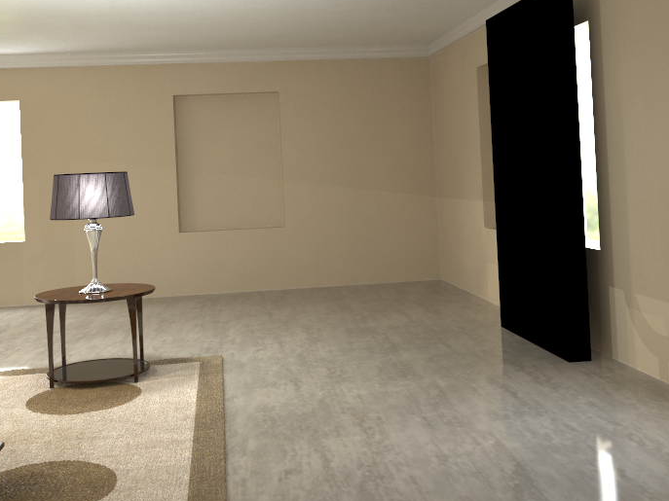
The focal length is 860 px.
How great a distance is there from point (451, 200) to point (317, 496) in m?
5.32

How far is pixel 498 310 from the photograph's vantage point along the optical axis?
6.76m

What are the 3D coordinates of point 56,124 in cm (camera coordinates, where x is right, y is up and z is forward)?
(-265, 120, 810)

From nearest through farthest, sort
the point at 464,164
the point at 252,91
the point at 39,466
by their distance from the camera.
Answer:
the point at 39,466 < the point at 464,164 < the point at 252,91

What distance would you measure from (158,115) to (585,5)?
4.56 meters

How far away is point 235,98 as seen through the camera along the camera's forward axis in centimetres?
844

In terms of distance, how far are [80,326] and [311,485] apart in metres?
4.14

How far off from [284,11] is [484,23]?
5.19 feet

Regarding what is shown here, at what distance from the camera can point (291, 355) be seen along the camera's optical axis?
17.9ft

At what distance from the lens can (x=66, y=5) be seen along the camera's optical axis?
5.79 m

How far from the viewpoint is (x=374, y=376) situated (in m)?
4.83

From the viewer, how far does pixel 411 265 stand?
342 inches

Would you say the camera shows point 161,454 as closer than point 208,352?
Yes

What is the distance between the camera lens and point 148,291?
4.92 m

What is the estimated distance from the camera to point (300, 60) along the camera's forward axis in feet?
27.4

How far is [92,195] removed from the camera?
4747 mm

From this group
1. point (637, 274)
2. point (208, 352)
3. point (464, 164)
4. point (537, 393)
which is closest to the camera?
point (537, 393)

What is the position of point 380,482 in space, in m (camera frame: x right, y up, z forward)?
(0.17, -0.84, 3.25)

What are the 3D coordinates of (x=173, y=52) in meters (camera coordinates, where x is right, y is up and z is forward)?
(-1.55, 1.91, 8.15)

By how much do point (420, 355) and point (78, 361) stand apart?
7.11ft

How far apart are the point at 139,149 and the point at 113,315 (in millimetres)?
1742

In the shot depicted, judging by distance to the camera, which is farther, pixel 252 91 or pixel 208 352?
pixel 252 91
